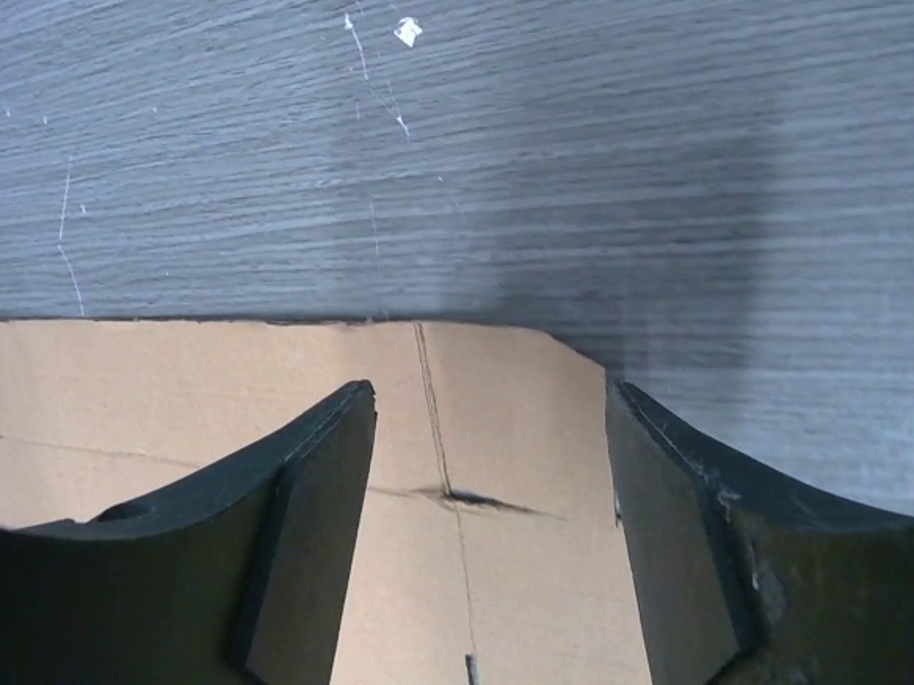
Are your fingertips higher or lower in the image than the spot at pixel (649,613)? higher
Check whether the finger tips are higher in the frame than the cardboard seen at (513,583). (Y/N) Y
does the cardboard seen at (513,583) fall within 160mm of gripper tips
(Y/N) Y
